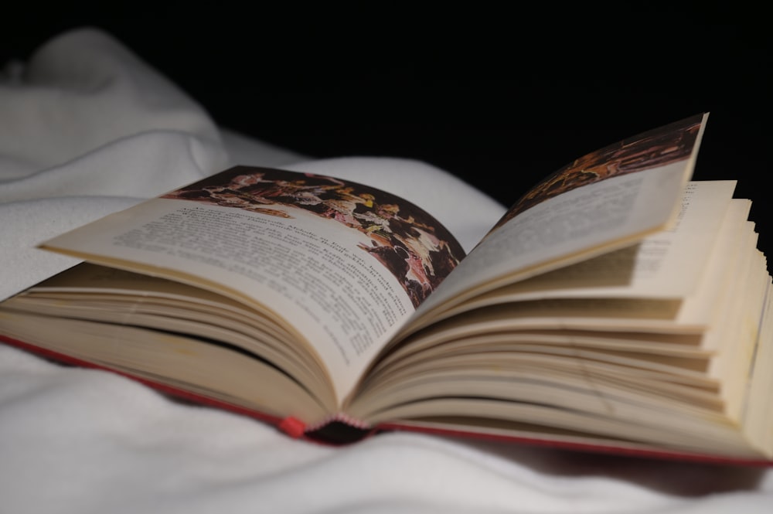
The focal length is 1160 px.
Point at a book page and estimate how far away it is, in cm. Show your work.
Pixel: (287, 253)
Endpoints: (49, 241), (441, 278)
Apparent size = sqrt((441 - 49)**2 + (278 - 241)**2) = 394 px
True size ~ 14.0 cm
Depth = focal length * true size / apparent size = 1160 * 14.0 / 394 = 41.2 cm
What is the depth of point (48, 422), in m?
0.382
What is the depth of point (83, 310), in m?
0.406
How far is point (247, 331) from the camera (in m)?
0.381
